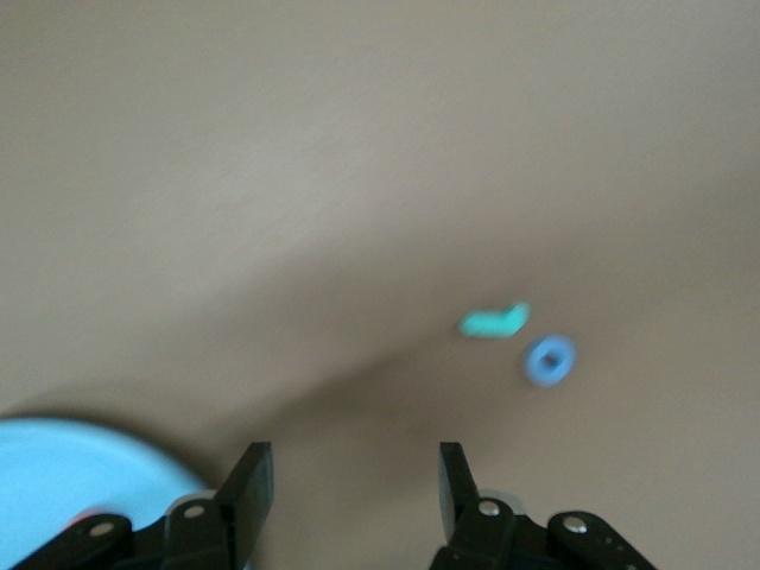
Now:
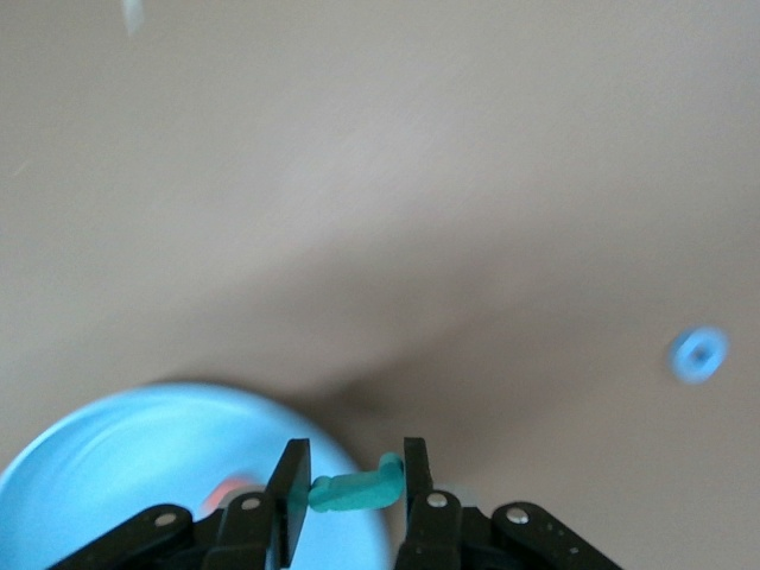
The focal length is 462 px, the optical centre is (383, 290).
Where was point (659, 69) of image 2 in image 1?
[492, 94]
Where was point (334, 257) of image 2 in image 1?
[184, 281]
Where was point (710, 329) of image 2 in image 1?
[558, 336]
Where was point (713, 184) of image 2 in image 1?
[550, 200]
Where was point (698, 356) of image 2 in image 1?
[550, 362]
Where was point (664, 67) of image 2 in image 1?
[497, 92]
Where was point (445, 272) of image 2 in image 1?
[298, 292]
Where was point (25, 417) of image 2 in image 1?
out of view
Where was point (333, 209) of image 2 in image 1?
[180, 234]
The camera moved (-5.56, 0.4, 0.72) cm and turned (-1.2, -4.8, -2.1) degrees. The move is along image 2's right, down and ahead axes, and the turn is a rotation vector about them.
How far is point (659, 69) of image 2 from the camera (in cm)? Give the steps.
Match in image 1: (492, 94)
Lens distortion: small
Corrected for the turn = (492, 94) rotated by (1.2, 4.8, 2.1) degrees = (543, 82)
Disparity in x = 543 - 659 = -116 px
Pixels from centre = 543 - 383 = 160 px
Depth = (focal length * move right - pixels from centre * move ahead) / disparity = (462 * (-5.56) - 160 * 0.72) / (-116) = (-2568.72 - 115.2) / (-116) = -2683.92 / (-116) = 23.1 cm
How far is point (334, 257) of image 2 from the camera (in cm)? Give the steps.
Match in image 1: (184, 281)
Lens distortion: small
Corrected for the turn = (184, 281) rotated by (1.2, 4.8, 2.1) degrees = (229, 265)
Disparity in x = 229 - 334 = -105 px
Pixels from centre = 229 - 383 = -154 px
Depth = (focal length * move right - pixels from centre * move ahead) / disparity = (462 * (-5.56) - (-154) * 0.72) / (-105) = (-2568.72 - (-110.88)) / (-105) = -2457.84 / (-105) = 23.4 cm
